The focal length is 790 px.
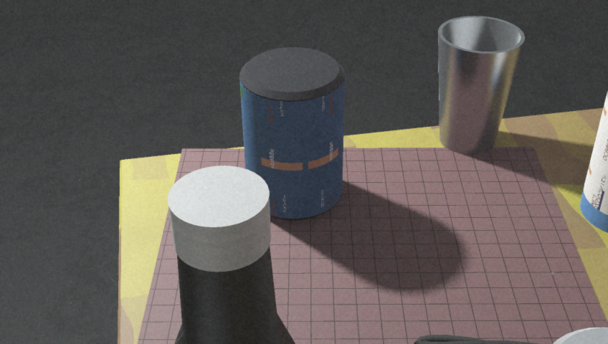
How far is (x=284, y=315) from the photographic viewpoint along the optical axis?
509 millimetres

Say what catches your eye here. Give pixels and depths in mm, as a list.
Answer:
- can (295,129): 537 mm

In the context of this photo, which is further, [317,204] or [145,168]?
[145,168]

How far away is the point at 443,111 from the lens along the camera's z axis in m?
0.648

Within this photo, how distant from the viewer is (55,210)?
1774mm

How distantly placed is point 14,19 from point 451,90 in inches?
90.24

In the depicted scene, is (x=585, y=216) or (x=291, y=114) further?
(x=585, y=216)

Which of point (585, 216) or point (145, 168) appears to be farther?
point (145, 168)

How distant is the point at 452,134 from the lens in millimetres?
651

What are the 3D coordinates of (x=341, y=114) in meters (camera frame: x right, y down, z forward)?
(0.027, -0.041, 0.558)

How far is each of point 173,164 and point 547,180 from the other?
30.3 centimetres

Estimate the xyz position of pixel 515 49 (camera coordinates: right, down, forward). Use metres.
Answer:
(0.161, -0.093, 0.599)

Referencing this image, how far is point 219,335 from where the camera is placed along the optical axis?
0.246 meters

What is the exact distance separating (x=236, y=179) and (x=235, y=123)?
1.838 metres

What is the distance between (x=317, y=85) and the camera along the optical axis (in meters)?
0.531

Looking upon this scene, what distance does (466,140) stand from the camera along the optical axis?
648 millimetres

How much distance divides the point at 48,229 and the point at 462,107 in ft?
4.266

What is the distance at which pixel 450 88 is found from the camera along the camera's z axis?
0.625m
